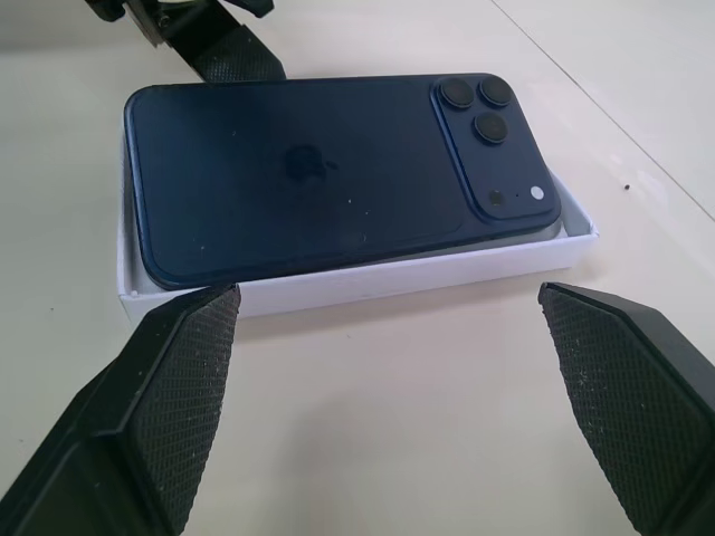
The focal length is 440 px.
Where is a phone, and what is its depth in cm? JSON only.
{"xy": [264, 179], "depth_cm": 15.7}
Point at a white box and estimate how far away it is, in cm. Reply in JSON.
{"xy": [487, 261], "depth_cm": 17.8}
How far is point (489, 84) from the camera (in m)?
0.203
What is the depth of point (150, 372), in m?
0.062
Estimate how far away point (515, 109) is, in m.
0.205
